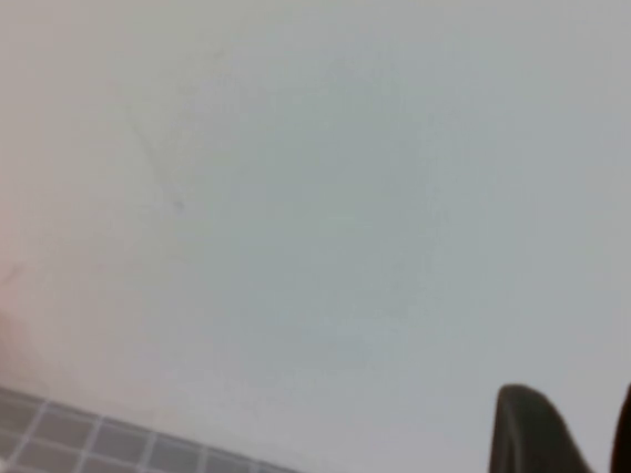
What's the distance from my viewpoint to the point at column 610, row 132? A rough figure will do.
56 cm.
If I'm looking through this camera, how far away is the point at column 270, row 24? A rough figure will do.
It's about 52 cm away.
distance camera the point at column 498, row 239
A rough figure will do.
The camera is 58 cm from the point at column 498, row 239.
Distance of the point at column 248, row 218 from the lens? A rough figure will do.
56 cm from the camera.
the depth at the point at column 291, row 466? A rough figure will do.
Approximately 61 cm.
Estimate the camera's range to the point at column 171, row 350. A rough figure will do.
58 cm or so.
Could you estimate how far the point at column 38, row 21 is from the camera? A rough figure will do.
Looks like 52 cm.
